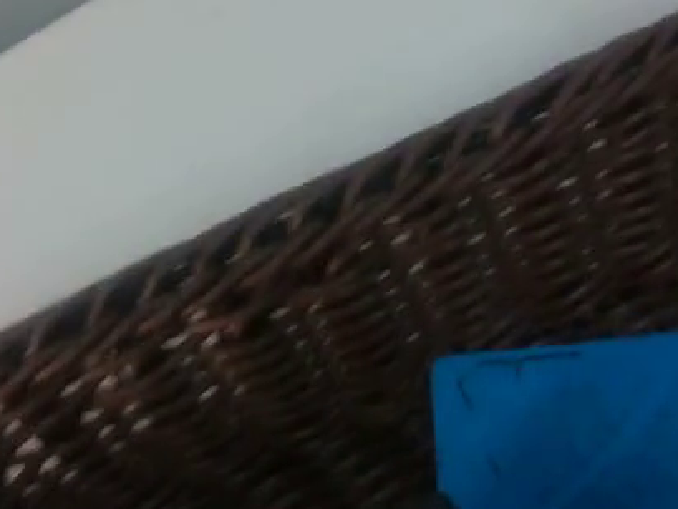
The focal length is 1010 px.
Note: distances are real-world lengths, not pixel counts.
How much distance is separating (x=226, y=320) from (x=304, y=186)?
0.03 metres

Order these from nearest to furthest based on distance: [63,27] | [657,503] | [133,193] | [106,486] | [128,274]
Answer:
[657,503] < [128,274] < [106,486] < [133,193] < [63,27]

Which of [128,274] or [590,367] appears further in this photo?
[128,274]

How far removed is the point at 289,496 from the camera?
9.38 inches

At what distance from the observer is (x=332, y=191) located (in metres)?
0.21

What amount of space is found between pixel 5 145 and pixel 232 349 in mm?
133

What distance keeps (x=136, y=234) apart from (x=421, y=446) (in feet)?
0.35

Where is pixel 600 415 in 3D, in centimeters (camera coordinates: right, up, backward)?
(3.1, -1.9, -12.3)

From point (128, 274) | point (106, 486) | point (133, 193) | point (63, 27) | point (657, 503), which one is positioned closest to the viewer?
point (657, 503)

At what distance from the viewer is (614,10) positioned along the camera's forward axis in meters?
0.31

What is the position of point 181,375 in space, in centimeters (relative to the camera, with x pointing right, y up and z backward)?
(-3.4, -2.6, -21.6)

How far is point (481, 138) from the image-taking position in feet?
0.70

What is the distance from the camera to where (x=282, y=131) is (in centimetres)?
30.1

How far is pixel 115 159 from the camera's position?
0.30 metres

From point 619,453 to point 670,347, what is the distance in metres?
0.01

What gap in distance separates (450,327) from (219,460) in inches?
2.47

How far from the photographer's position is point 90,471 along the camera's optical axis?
0.22 metres

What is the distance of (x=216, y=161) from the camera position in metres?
0.30

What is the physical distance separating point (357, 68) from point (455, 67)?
0.03 metres

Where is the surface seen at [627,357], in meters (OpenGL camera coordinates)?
(0.035, -0.013, -0.126)

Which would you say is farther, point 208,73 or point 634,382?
point 208,73

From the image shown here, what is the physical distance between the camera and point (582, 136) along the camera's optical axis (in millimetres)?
221

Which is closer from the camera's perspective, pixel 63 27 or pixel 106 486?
pixel 106 486
